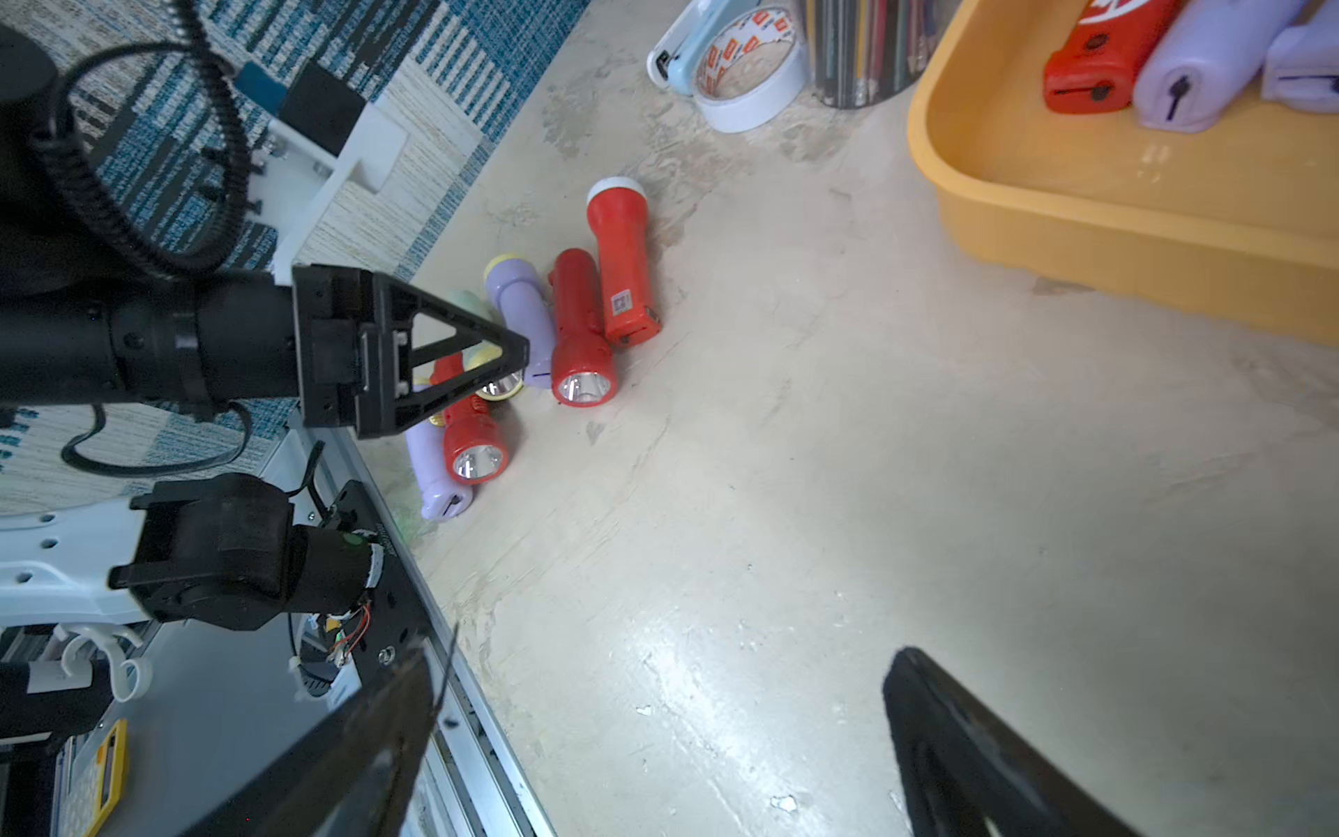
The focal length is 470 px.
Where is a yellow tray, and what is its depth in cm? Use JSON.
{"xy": [1197, 222], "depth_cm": 14.8}
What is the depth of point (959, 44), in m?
0.213
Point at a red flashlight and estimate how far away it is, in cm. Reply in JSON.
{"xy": [616, 201], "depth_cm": 35.2}
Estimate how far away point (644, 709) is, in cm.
26.1
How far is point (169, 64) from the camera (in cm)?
44.2
